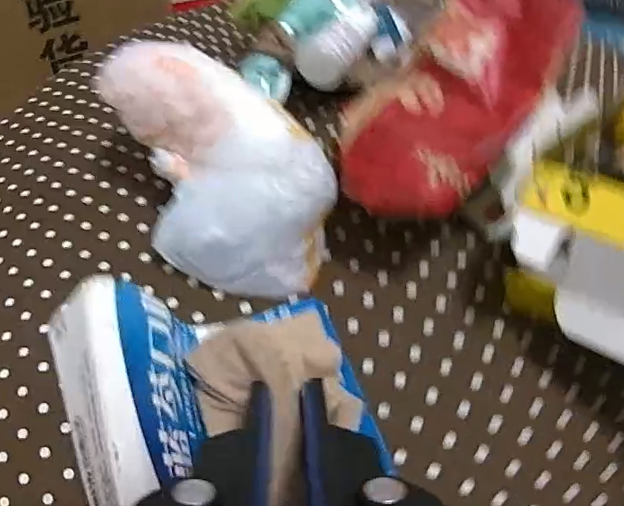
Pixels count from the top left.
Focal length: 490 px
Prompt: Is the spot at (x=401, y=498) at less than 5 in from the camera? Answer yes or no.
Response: yes

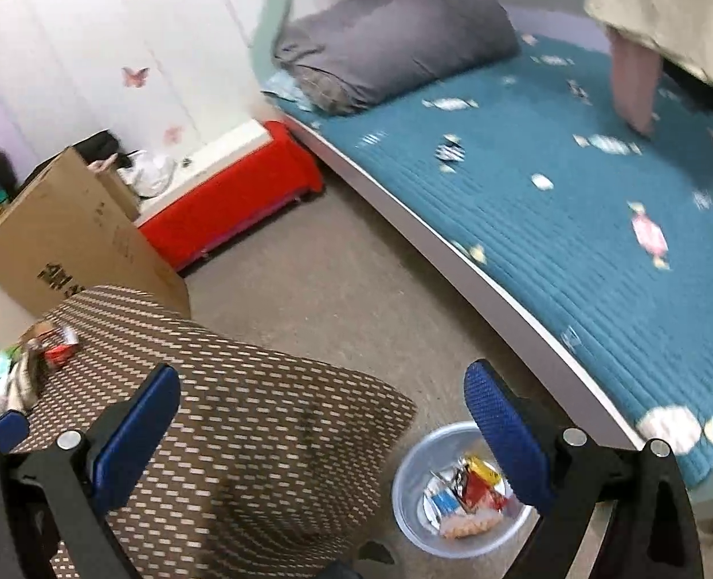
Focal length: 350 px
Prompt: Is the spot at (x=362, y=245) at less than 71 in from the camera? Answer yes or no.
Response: yes

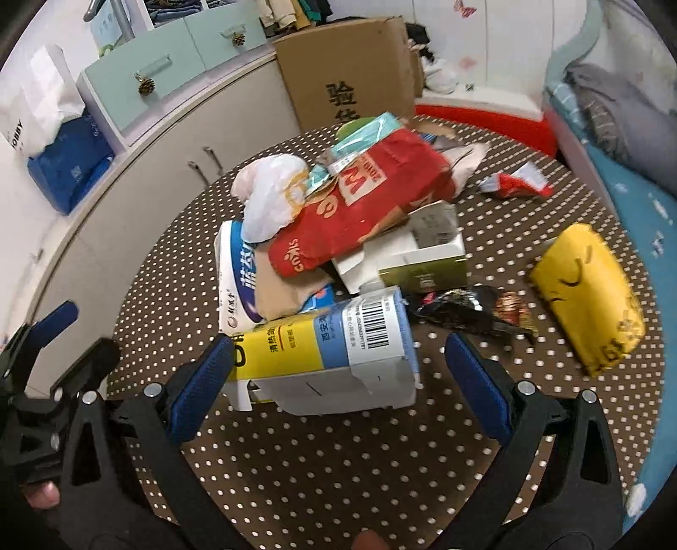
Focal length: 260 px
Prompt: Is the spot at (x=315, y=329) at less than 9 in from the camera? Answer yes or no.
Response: yes

